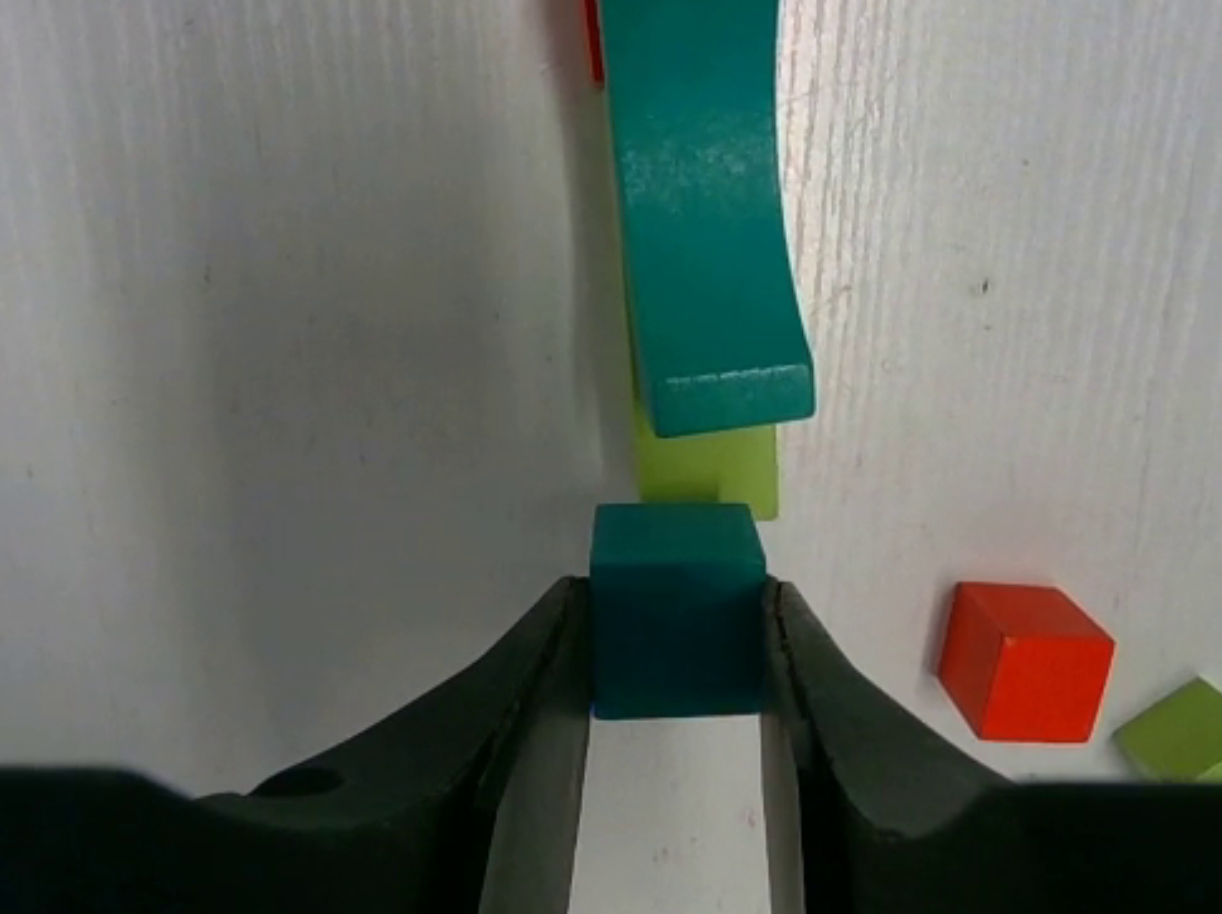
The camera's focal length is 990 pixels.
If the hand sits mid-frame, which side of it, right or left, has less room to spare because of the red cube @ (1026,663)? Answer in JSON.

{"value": "right"}

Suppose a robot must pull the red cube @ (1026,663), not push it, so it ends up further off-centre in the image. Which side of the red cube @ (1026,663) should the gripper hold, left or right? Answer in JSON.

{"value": "right"}

